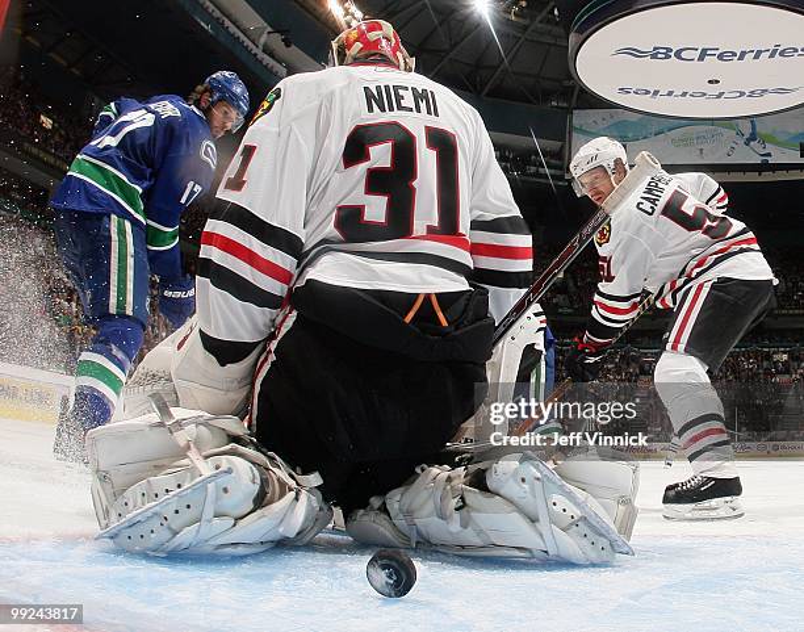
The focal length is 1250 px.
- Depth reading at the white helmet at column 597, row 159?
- 4.70 meters
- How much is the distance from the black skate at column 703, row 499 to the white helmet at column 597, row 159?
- 1.36 meters
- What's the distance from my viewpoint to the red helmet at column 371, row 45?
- 3.14 meters
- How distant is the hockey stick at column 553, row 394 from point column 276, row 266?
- 2.28 meters
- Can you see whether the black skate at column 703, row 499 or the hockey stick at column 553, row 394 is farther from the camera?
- The hockey stick
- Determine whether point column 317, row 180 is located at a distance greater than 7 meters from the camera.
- No
